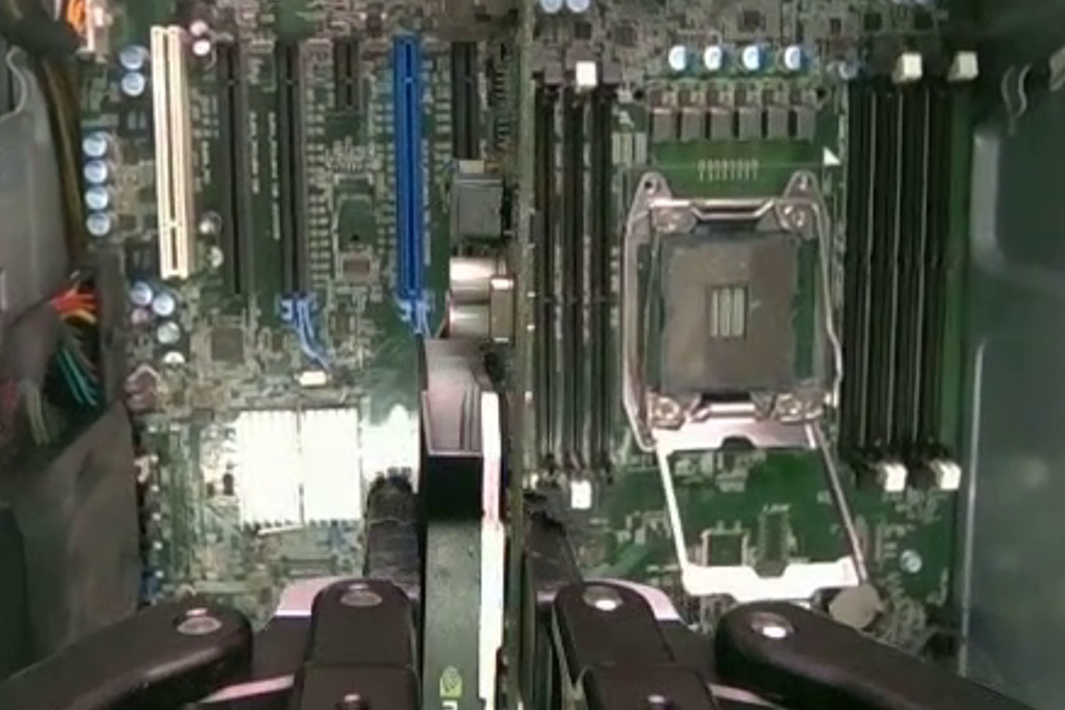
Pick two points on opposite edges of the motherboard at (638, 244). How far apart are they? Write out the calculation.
Physical size ≈ 31.4 cm
Opposite edges: (93, 244), (959, 244)
Size in pixels = 959 - 93 = 866 px
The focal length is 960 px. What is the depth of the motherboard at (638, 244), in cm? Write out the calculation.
Distance from the camera = focal length * physical size / size in pixels = 960 * 31.4 / 866 = 34.8 cm
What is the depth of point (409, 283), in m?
0.342
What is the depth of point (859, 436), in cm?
35.4
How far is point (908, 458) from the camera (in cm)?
34.8
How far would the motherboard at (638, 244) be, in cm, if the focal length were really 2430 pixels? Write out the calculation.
Distance from the camera = focal length * physical size / size in pixels = 2430 * 31.4 / 866 = 88.1 cm
